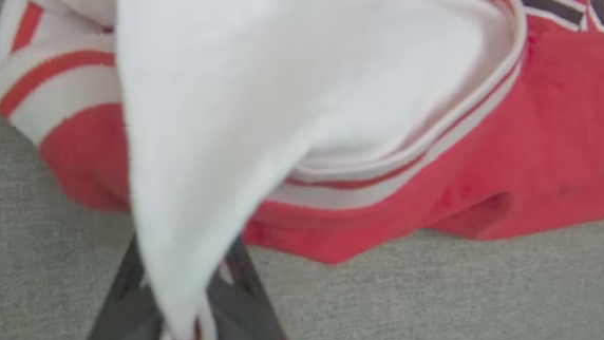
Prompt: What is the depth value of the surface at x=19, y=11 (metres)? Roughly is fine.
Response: Around 0.10 m.

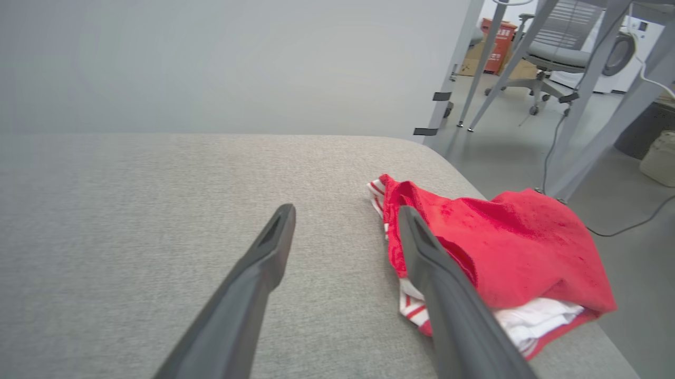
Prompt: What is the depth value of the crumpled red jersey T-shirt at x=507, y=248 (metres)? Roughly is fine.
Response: Around 0.20 m.

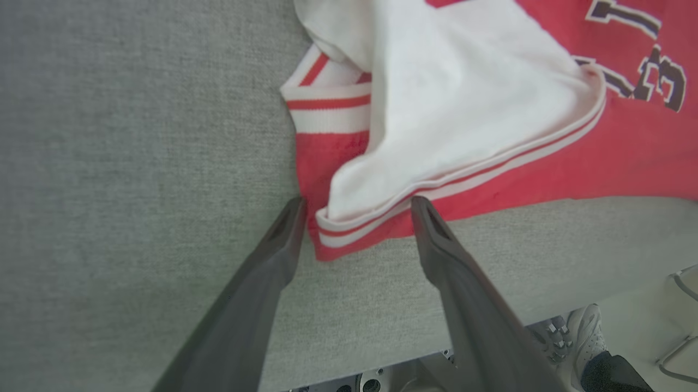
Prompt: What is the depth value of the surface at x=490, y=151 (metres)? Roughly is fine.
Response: Around 0.11 m.

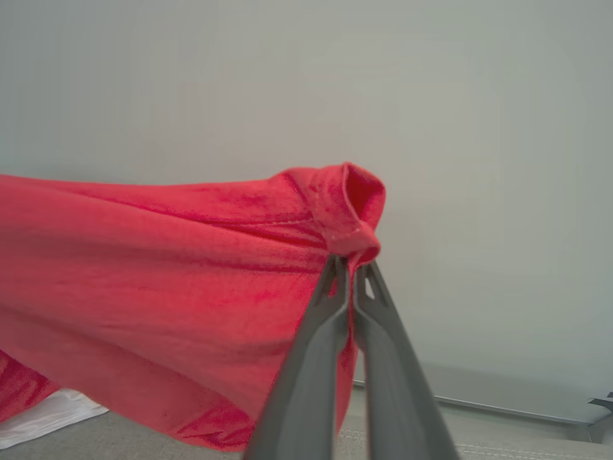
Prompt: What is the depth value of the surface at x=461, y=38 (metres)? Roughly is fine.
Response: Around 0.18 m.

